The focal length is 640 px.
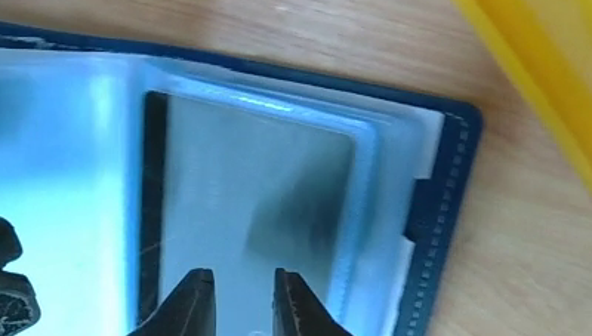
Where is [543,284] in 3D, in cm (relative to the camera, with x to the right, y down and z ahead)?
(5.9, 2.8, 15.6)

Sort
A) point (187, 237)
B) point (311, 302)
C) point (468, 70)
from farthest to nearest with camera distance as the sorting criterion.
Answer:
point (187, 237) → point (468, 70) → point (311, 302)

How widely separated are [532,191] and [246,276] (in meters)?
0.074

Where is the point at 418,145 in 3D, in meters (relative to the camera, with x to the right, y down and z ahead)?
(0.028, -0.005, 0.149)

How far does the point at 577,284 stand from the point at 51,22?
5.96 inches

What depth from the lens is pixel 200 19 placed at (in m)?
0.160

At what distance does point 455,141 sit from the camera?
148mm

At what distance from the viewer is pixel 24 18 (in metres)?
0.176

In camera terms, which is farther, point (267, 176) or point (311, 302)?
point (267, 176)

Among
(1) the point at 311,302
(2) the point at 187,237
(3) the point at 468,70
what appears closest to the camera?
(1) the point at 311,302

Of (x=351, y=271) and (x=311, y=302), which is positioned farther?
(x=351, y=271)

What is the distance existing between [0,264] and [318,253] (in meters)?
0.078

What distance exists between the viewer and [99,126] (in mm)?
163

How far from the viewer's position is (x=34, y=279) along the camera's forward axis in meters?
0.180

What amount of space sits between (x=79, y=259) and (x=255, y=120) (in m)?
0.070

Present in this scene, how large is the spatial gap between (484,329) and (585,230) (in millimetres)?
36

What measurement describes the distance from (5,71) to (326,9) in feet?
0.266

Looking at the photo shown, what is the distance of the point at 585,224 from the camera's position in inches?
5.83

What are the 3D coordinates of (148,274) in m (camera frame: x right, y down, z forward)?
(-0.042, 0.030, 0.177)

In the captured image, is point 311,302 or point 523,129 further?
point 523,129

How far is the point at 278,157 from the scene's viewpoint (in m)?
0.156

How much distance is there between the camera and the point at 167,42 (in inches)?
6.48

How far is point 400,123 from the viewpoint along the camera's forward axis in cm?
14.8
